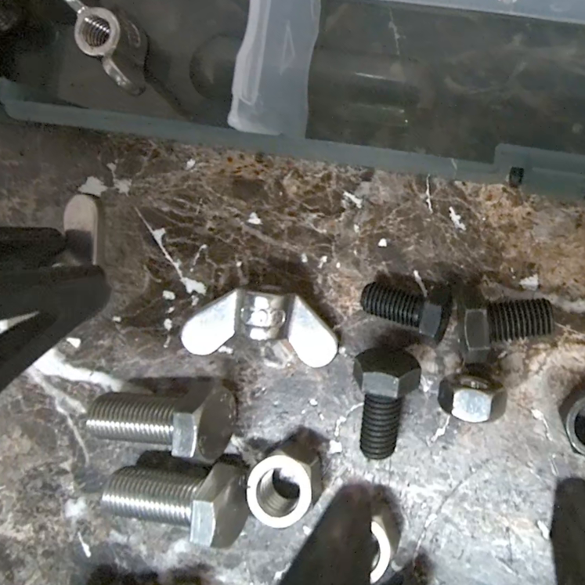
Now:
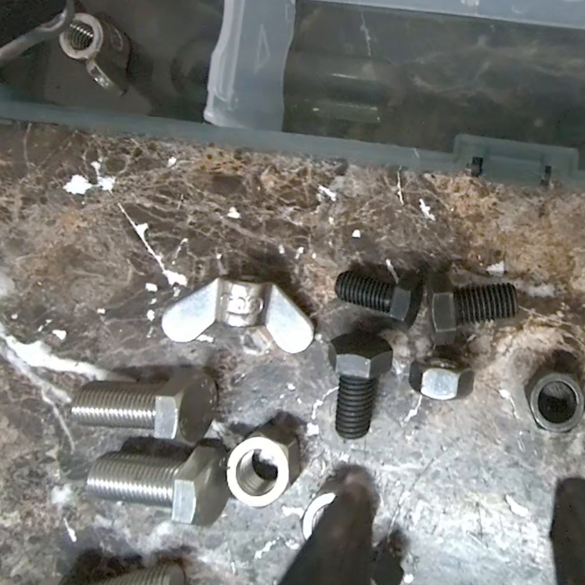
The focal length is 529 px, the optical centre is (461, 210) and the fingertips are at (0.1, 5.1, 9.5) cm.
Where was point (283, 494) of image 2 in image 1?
[305, 515]
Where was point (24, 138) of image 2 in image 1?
[38, 137]
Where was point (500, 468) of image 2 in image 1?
[531, 492]
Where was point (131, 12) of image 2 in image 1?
[149, 6]
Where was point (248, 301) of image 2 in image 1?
[270, 314]
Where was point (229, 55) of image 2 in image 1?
[255, 55]
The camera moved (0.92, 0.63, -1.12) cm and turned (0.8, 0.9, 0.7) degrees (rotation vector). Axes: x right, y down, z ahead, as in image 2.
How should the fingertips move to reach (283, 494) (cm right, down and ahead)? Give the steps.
In image 1: (305, 515)
Lens distortion: small
Corrected for the turn = (305, 515) rotated by (-0.8, -0.9, -0.7) degrees = (298, 528)
Parallax in y = 528 − 494 = 34 px
Pixels from centre = 528 − 210 = 318 px
Depth = (focal length × move down − pixels from centre × move ahead) ÷ parallax = (529 × 0.63 − 318 × (-1.12)) ÷ 34 = (333.27 − (-356.16)) ÷ 34 = 689.43 ÷ 34 = 20.3 cm
Right of the camera ≈ -6.8 cm
Down from the camera ≈ 10.2 cm
From the fingertips = (right, down, depth) − fingertips = (-6.8, 10.2, 20.3) − (0.1, 5.1, 9.5) = (-6.9, 5.1, 10.8) cm
Between the fingers? no
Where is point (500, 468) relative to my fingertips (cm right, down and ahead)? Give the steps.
In image 1: (531, 492)
Lens distortion: small
Corrected for the turn = (531, 492) rotated by (-0.8, -0.9, -0.7) degrees = (527, 500)
Parallax in y = 500 − 468 = 32 px
Pixels from centre = 500 − 210 = 290 px
Depth = (focal length × move down − pixels from centre × move ahead) ÷ parallax = (529 × 0.63 − 290 × (-1.12)) ÷ 32 = (333.27 − (-324.8)) ÷ 32 = 658.07 ÷ 32 = 20.6 cm
Right of the camera ≈ 1.5 cm
Down from the camera ≈ 9.4 cm
From the fingertips = (right, down, depth) − fingertips = (1.5, 9.4, 20.6) − (0.1, 5.1, 9.5) = (1.4, 4.3, 11.1) cm
Between the fingers? no
